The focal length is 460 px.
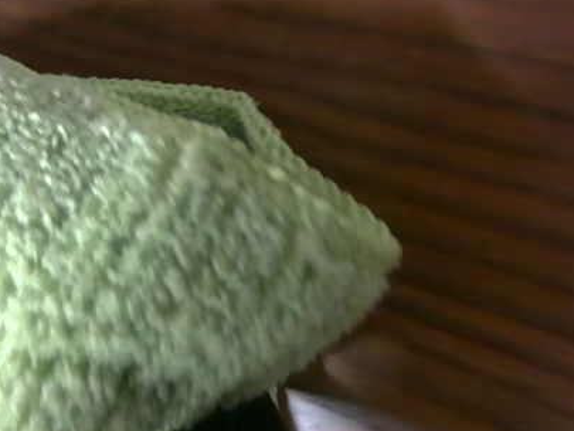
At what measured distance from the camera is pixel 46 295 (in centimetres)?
6.8

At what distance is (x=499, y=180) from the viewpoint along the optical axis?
0.082m

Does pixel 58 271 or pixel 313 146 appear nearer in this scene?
pixel 58 271

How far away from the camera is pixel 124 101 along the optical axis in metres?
0.081

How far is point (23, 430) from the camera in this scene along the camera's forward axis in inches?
2.57

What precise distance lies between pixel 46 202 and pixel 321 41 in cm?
5.6

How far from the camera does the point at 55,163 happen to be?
72mm

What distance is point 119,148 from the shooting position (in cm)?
7.4

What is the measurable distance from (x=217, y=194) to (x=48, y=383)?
40 millimetres

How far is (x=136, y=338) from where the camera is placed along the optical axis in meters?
0.069

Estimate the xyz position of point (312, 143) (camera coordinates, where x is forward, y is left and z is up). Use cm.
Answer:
(8.9, -0.4, 1.4)

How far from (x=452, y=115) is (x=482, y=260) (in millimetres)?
25

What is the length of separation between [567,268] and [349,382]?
43 mm

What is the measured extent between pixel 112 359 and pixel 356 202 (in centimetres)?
5.1

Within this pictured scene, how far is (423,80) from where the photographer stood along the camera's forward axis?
83 mm

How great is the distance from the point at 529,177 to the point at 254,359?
0.054 metres

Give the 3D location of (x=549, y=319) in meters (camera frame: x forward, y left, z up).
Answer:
(0.084, -0.043, -0.018)

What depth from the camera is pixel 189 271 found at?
2.84 inches

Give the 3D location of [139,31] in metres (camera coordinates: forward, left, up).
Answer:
(0.094, 0.031, 0.039)

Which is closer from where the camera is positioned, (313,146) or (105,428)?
(105,428)
